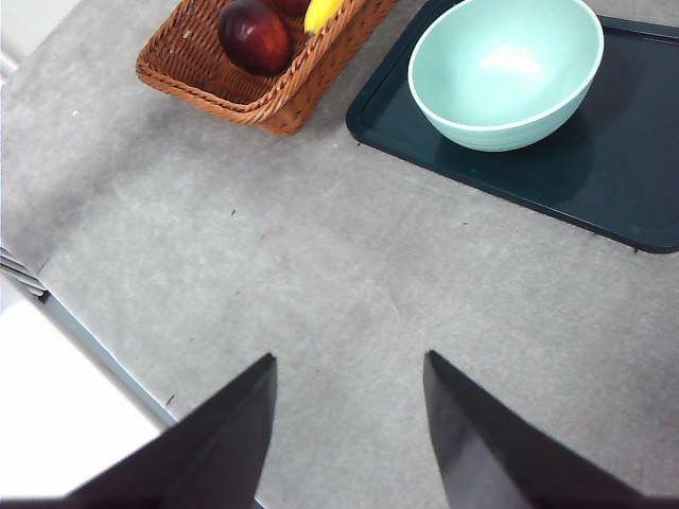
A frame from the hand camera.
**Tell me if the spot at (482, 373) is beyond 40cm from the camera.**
no

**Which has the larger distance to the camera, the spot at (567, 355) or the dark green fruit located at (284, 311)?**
not in frame

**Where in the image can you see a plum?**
(255, 35)

